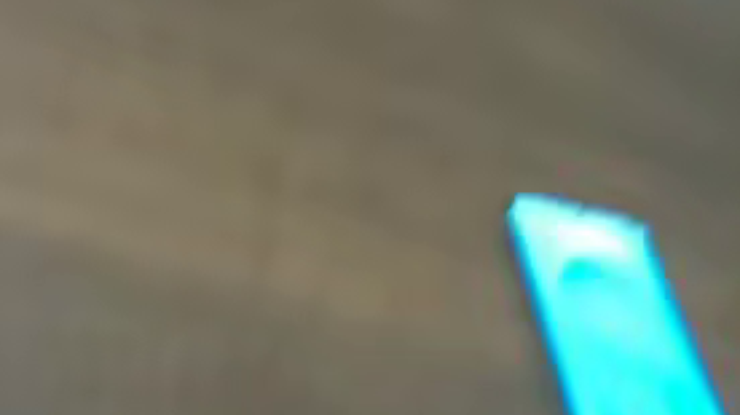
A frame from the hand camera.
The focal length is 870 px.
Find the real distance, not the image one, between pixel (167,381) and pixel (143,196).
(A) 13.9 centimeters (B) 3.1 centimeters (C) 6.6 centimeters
C
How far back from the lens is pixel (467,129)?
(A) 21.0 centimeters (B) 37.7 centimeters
B
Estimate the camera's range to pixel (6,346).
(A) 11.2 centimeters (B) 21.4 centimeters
B
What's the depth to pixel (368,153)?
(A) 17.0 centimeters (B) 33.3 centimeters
B
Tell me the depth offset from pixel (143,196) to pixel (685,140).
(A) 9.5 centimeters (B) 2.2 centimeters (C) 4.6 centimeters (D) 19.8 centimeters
D
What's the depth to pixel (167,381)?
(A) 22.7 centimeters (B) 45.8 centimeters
A
